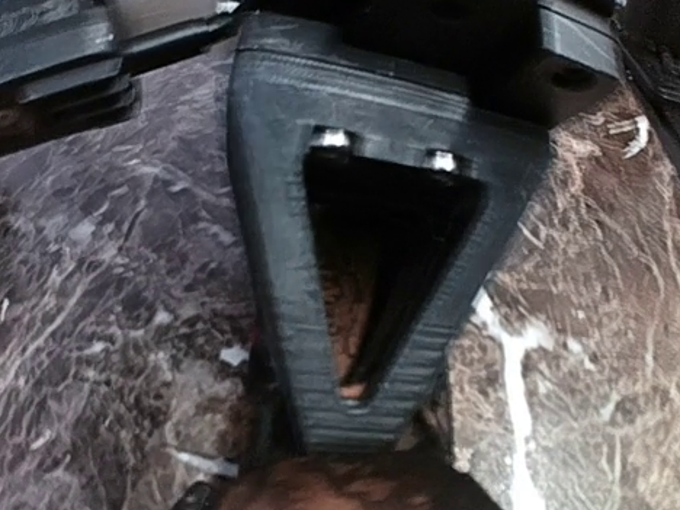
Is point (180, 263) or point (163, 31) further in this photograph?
point (180, 263)

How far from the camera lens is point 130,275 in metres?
0.147

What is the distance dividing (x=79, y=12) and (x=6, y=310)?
0.328ft

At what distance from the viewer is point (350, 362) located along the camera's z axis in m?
0.100

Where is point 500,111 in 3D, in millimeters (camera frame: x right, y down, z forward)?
(32, -28, 92)

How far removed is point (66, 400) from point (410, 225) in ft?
0.327

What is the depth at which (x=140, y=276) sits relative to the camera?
0.147 metres

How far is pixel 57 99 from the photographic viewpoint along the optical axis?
0.084 m

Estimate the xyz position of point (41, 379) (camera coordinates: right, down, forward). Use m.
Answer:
(-0.082, 0.035, 0.118)

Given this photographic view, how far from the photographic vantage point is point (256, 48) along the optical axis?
0.265 feet

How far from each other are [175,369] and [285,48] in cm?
8.7

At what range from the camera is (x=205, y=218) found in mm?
167

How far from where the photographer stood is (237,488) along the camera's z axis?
74mm

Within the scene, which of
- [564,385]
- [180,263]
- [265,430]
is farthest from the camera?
[180,263]

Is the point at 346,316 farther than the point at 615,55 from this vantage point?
Yes

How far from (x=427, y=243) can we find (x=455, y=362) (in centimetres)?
4.4

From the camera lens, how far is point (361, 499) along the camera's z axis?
6.5 cm

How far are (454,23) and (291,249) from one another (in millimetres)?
48

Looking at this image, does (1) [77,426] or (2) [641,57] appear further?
(2) [641,57]

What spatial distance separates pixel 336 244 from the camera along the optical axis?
4.41 inches

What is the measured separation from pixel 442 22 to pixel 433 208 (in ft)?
0.135

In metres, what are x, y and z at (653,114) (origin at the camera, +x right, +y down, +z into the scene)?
(0.192, -0.084, 0.255)

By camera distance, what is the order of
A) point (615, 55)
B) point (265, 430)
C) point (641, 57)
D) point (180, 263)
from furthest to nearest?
point (641, 57)
point (180, 263)
point (265, 430)
point (615, 55)
